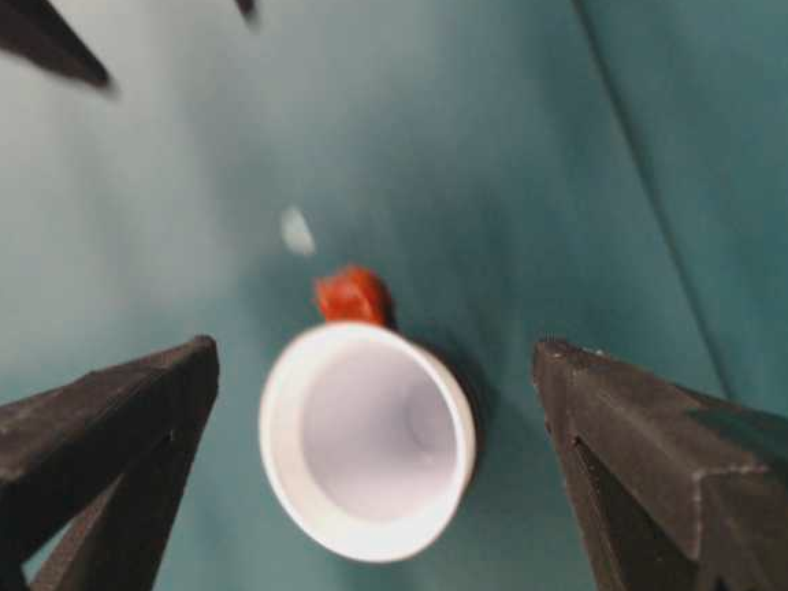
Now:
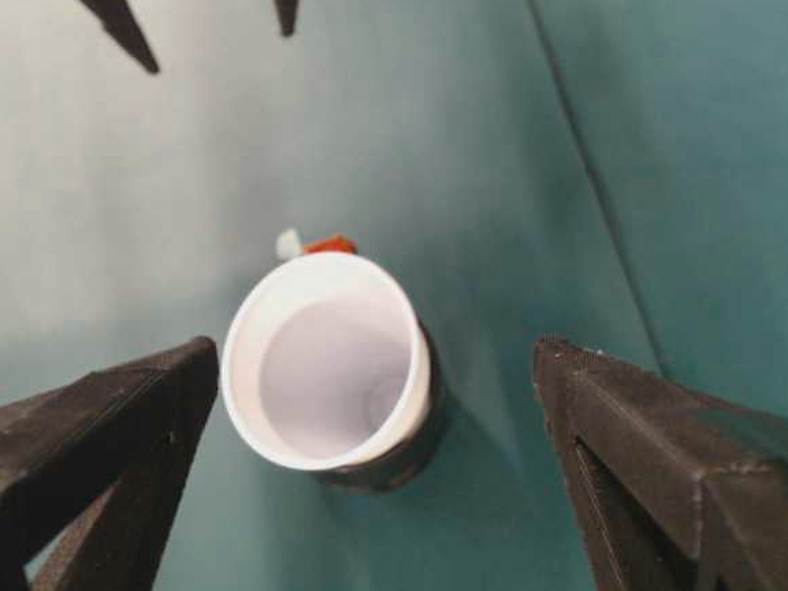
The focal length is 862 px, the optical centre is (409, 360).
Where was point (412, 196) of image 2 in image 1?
[423, 160]
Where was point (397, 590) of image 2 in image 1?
[459, 587]
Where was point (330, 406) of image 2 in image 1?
[372, 434]
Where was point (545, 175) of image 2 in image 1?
[570, 121]
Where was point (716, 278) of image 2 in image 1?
[765, 231]
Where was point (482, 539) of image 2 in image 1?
[536, 532]
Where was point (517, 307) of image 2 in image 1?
[552, 283]
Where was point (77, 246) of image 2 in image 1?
[67, 252]
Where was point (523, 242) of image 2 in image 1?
[552, 207]
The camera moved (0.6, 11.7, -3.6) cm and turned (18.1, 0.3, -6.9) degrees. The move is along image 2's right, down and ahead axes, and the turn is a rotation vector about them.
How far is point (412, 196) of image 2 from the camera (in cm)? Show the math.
In image 1: (423, 160)
Lens distortion: small
Corrected for the turn = (423, 160) rotated by (-18.1, -0.3, 6.9) degrees = (425, 438)
Disparity in y = 438 - 196 = 242 px
Pixels from centre = 438 - 360 = 78 px
Depth = (focal length × move down - pixels from centre × move ahead) / disparity = (862 × 11.7 - 78 × (-3.6)) / 242 = (10085.4 - (-280.8)) / 242 = 10366.2 / 242 = 42.8 cm
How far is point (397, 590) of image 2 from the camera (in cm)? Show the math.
In image 1: (459, 587)
Lens distortion: small
Corrected for the turn = (459, 587) rotated by (-18.1, -0.3, 6.9) degrees = (412, 921)
Disparity in y = 921 - 590 = 331 px
Pixels from centre = 921 - 360 = 561 px
Depth = (focal length × move down - pixels from centre × move ahead) / disparity = (862 × 11.7 - 561 × (-3.6)) / 331 = (10085.4 - (-2019.6)) / 331 = 12105 / 331 = 36.6 cm
